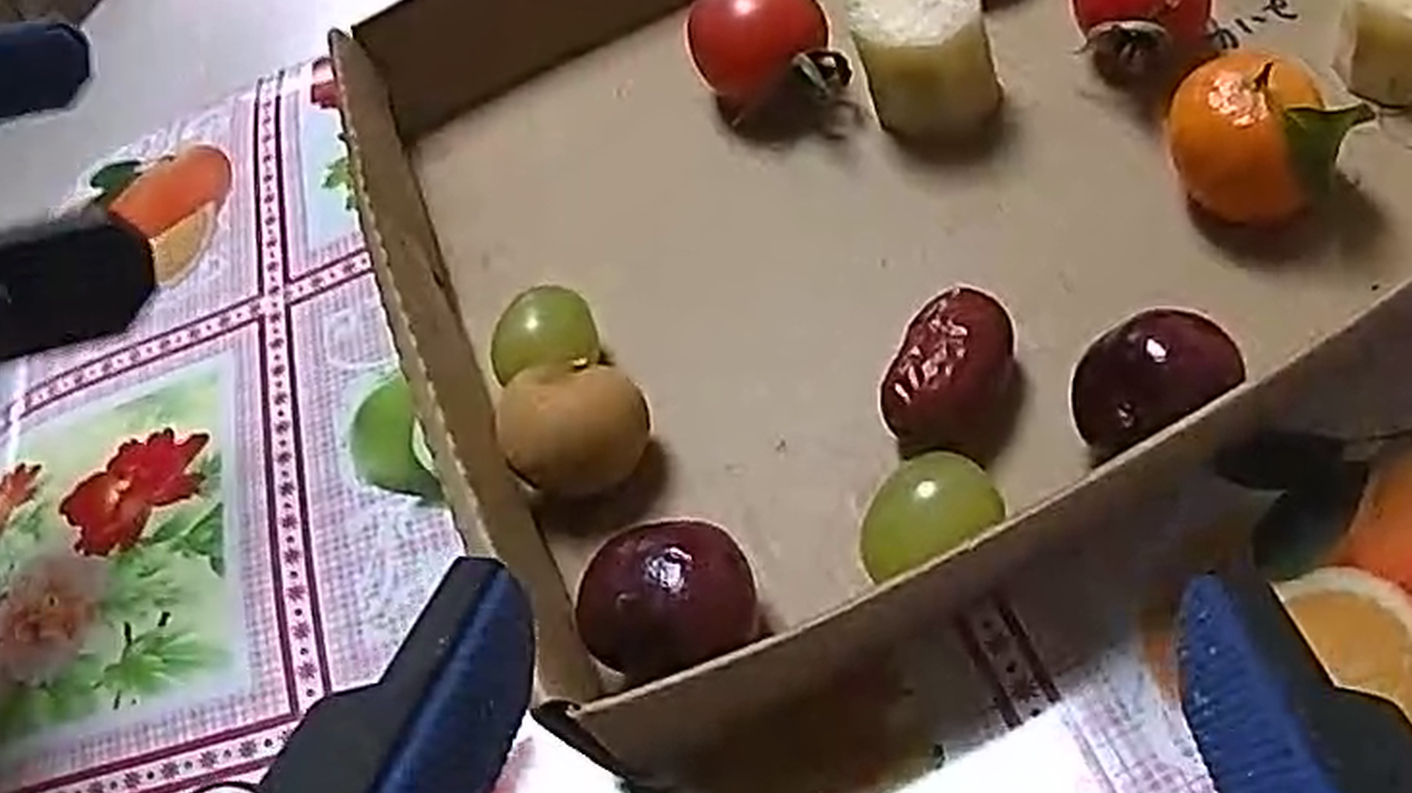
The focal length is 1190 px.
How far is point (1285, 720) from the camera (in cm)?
8.8
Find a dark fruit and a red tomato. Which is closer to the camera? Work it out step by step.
Dark fruit: pixel (1164, 366), depth ≈ 19.0 cm
Red tomato: pixel (758, 25), depth ≈ 26.8 cm
Depths: 19.0 < 26.8
Closer: dark fruit
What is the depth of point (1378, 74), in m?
0.248
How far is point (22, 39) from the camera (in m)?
0.188
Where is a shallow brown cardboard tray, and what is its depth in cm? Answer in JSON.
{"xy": [532, 131], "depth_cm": 30.2}
